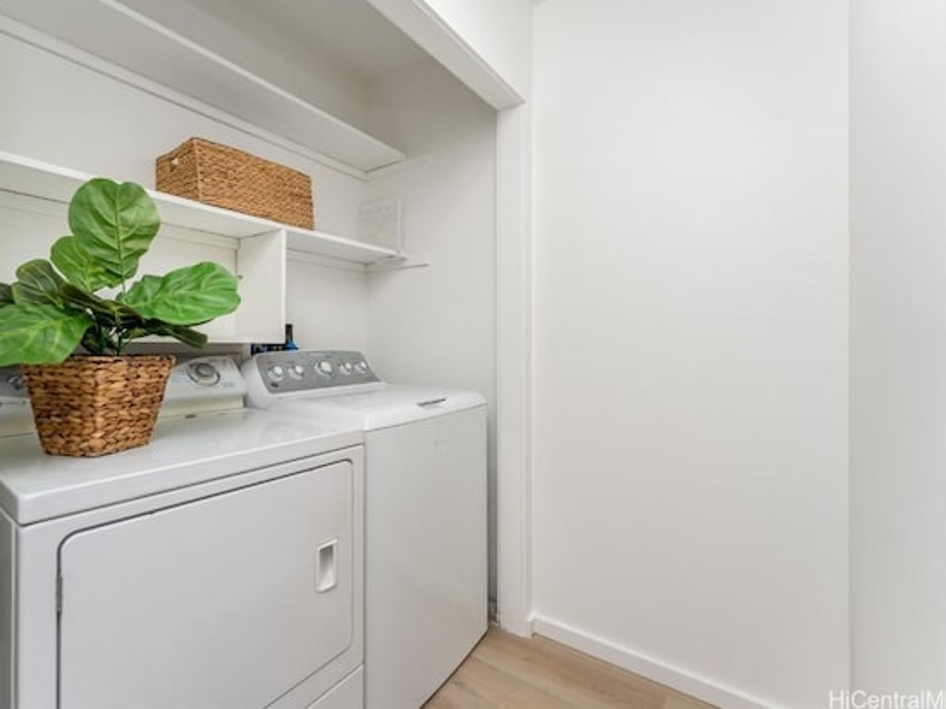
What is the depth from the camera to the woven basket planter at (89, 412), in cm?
83.0
